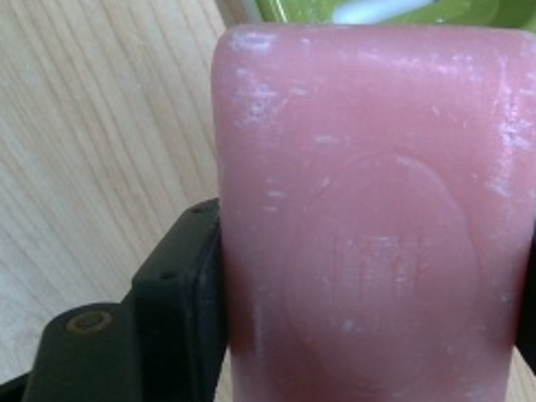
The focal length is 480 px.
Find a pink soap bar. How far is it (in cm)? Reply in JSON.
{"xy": [385, 121], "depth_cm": 6.1}
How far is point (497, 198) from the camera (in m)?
0.07
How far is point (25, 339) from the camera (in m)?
0.16
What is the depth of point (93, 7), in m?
0.15
